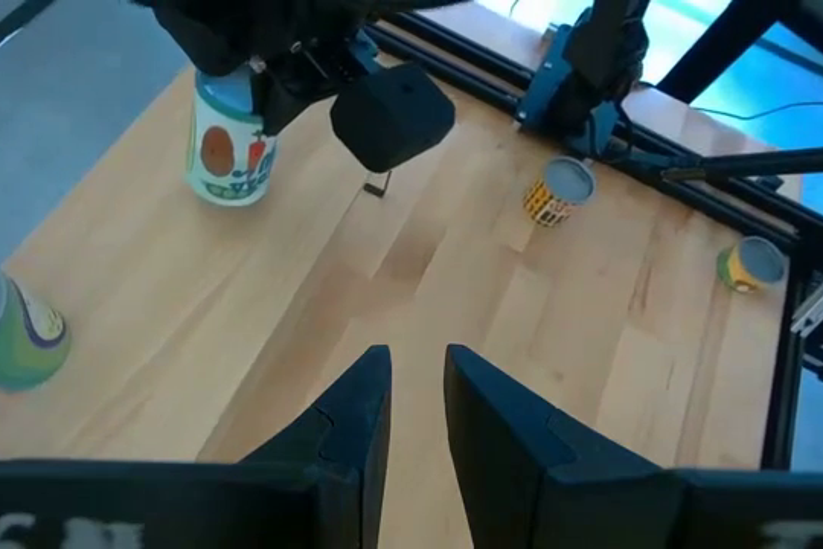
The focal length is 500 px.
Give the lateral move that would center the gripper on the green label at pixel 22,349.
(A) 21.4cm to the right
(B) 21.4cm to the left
B
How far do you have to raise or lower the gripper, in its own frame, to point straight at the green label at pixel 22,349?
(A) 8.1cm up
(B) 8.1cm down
B
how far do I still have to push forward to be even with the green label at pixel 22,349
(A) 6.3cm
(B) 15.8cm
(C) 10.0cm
B
